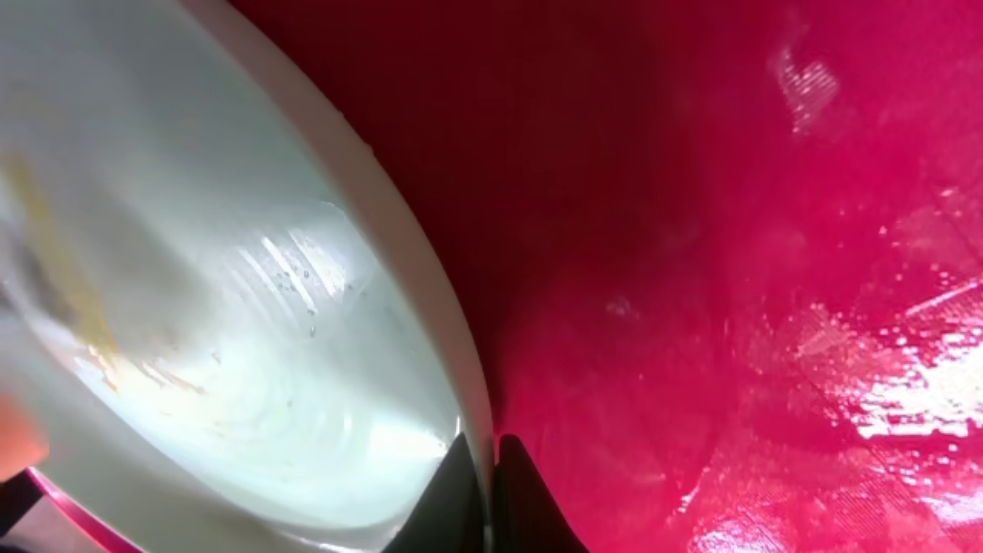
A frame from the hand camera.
In this wrist-cam shot, is the plate near column 231, row 307 on the left or the right side of the fingers? Use a full sentence. Relative to the end effector, the plate near column 231, row 307 falls on the left.
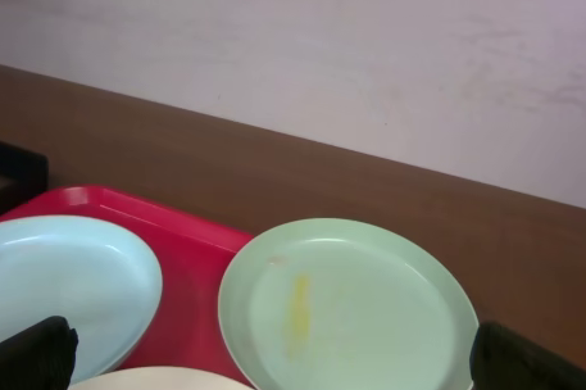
In this wrist-cam shot, is the blue plate near column 5, row 284 on the left or the right side of the fingers? Use a full sentence. Relative to the end effector, the blue plate near column 5, row 284 falls on the left.
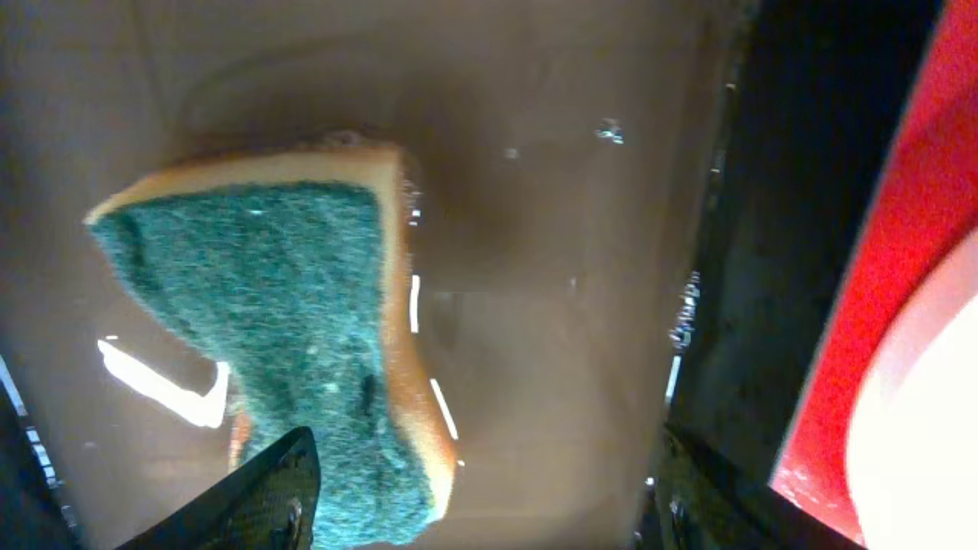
In this wrist-cam shot, is the sponge near column 275, row 336 on the left or the right side of the fingers? Use a full sentence. Relative to the end effector, the sponge near column 275, row 336 falls on the left.
